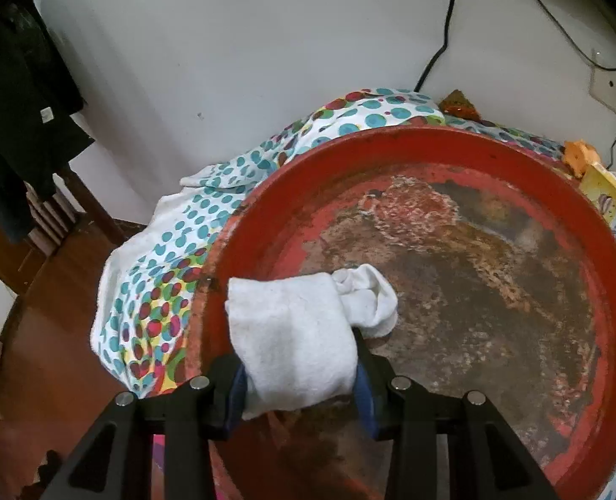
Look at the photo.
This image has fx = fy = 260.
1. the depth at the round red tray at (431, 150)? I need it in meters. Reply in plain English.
The round red tray at (431, 150) sits about 0.216 m away.
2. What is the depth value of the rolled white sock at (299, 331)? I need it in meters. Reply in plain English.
Somewhere near 0.095 m.
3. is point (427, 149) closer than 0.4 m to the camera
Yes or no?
Yes
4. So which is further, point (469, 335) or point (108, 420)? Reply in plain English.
That would be point (469, 335).
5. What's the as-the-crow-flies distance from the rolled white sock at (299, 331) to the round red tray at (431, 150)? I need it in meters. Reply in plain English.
0.213 m
